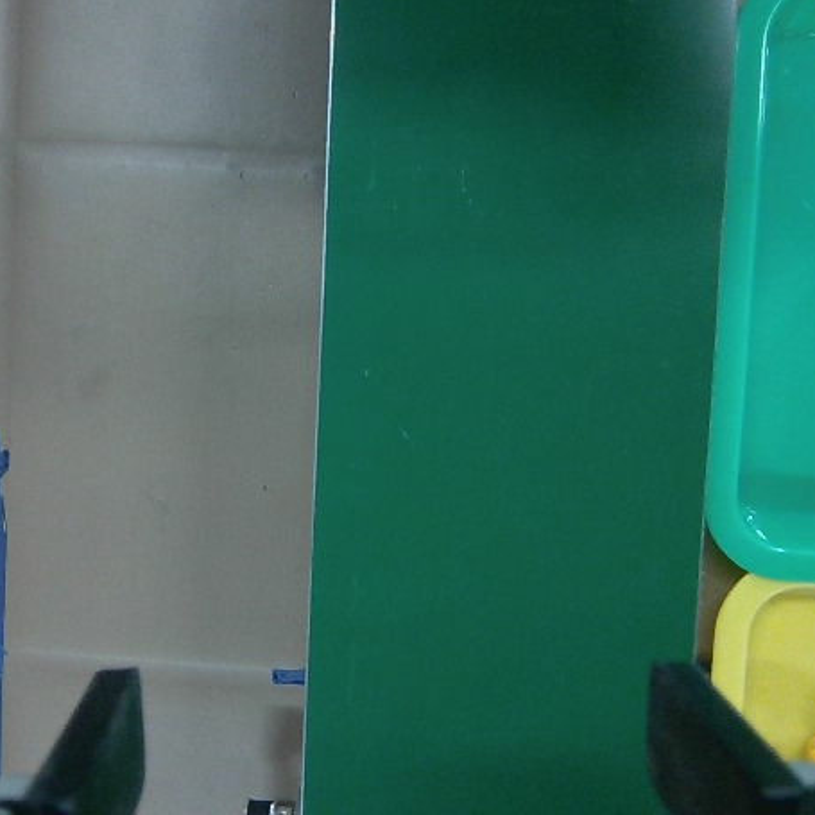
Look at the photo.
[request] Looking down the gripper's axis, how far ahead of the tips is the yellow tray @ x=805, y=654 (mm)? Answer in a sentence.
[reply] The fingertips would draw level with the yellow tray @ x=805, y=654 after a forward move of 215 millimeters.
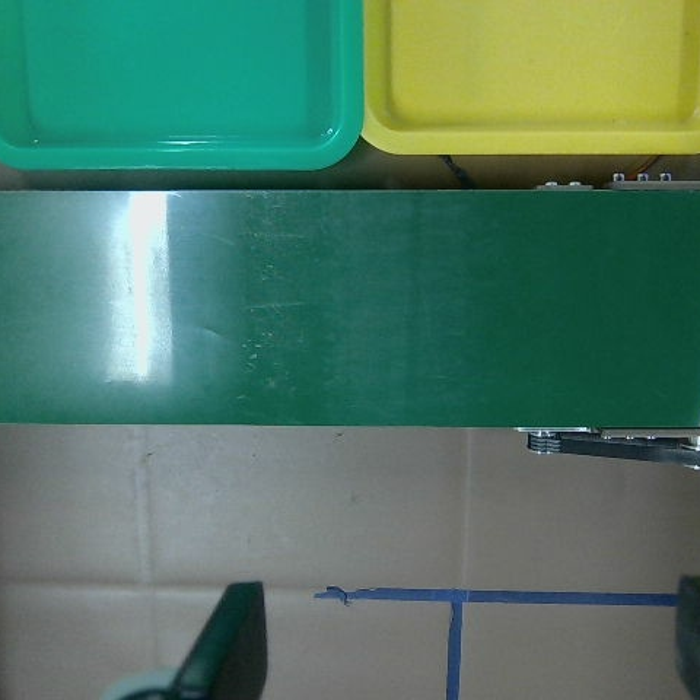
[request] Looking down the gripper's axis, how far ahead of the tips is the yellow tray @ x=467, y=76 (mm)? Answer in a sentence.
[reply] The fingertips would draw level with the yellow tray @ x=467, y=76 after a forward move of 324 millimeters.
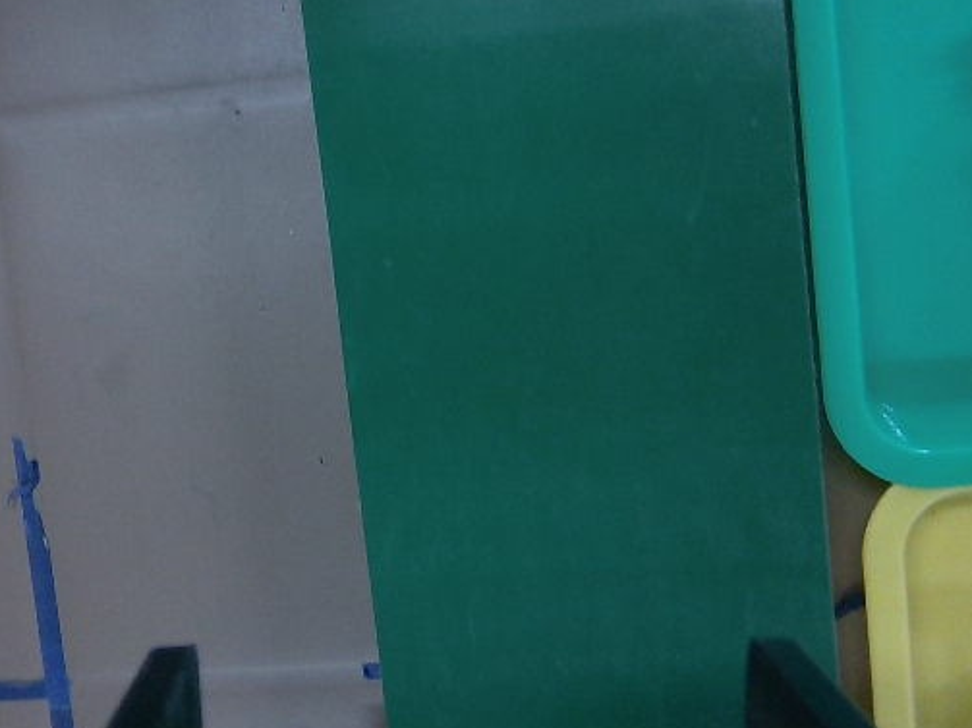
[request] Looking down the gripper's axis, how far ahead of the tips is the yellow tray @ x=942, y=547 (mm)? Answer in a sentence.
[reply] The fingertips would draw level with the yellow tray @ x=942, y=547 after a forward move of 184 millimeters.
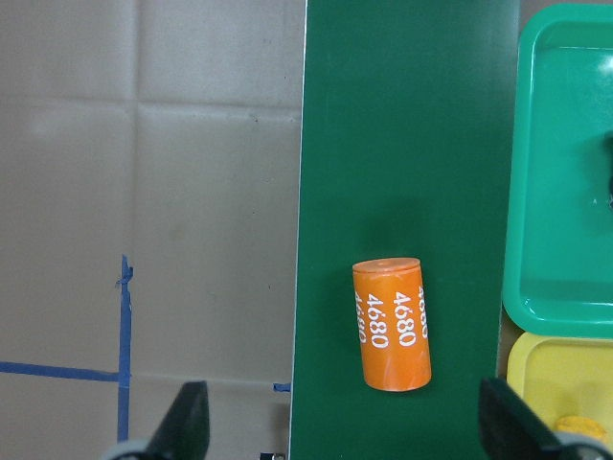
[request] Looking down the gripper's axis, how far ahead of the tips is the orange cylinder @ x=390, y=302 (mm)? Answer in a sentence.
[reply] The fingertips would draw level with the orange cylinder @ x=390, y=302 after a forward move of 129 millimeters.
